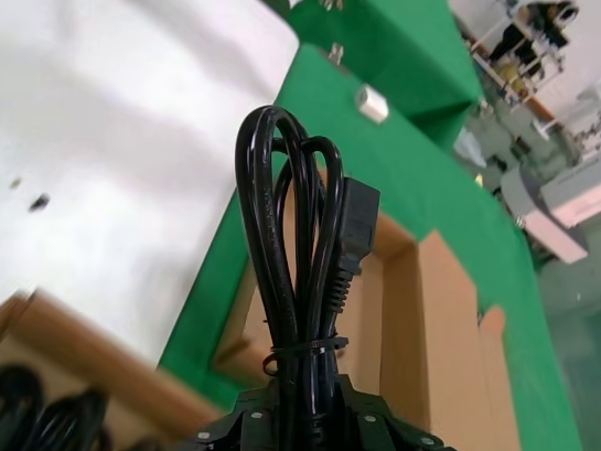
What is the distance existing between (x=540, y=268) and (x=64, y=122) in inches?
137.71

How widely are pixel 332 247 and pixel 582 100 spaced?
651.1cm

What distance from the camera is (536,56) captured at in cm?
508.9

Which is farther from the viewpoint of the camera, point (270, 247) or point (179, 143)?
point (179, 143)

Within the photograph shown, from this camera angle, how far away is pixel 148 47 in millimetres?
485

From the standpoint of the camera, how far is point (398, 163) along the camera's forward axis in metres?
0.736

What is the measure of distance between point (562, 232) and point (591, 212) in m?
0.213

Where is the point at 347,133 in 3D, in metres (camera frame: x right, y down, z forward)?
(0.074, -0.143, 0.680)

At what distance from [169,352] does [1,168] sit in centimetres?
18.0

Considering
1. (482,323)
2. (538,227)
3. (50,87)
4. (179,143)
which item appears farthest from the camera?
(538,227)

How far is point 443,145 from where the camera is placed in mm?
1310

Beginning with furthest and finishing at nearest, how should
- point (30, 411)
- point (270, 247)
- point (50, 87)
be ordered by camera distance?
point (50, 87)
point (30, 411)
point (270, 247)

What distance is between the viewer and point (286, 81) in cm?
65.0

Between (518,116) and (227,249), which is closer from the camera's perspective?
(227,249)

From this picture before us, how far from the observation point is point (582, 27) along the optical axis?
15.951 ft

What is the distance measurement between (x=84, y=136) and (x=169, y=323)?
0.179 m

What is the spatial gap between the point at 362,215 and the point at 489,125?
485.0 centimetres

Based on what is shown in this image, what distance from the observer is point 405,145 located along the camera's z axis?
798mm

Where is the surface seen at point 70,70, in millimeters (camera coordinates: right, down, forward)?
(-215, -145, 393)

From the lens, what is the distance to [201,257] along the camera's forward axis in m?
0.375

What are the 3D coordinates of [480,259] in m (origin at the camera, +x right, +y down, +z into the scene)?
(0.302, 0.058, 0.735)

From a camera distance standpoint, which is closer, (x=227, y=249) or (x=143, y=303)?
(x=143, y=303)

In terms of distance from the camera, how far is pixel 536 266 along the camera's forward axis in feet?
10.438
